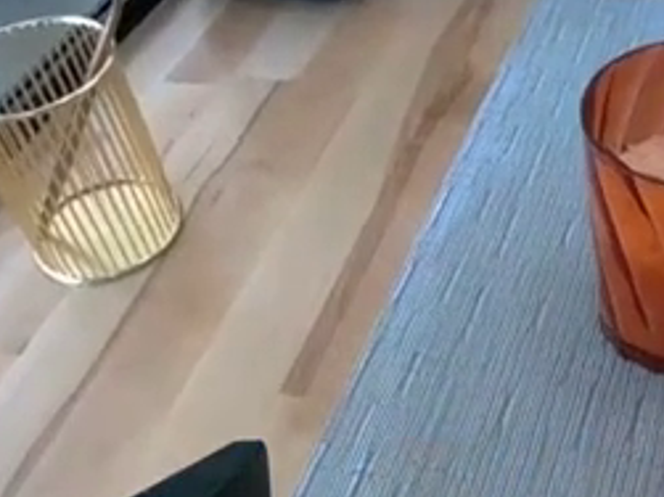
**Question:** The surface at 35,239 is how far from the camera in metres?
**Answer:** About 0.443 meters

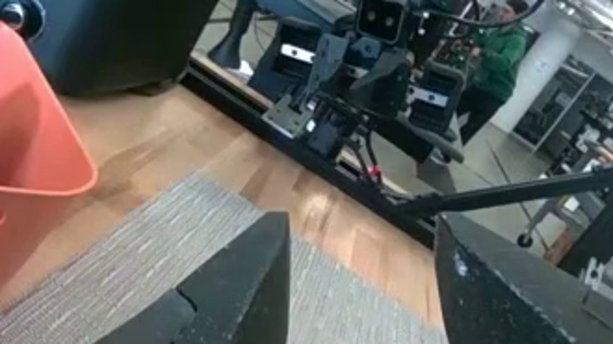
**Question:** The surface at 90,21 is how far from the camera in metres?
**Answer:** About 0.517 meters

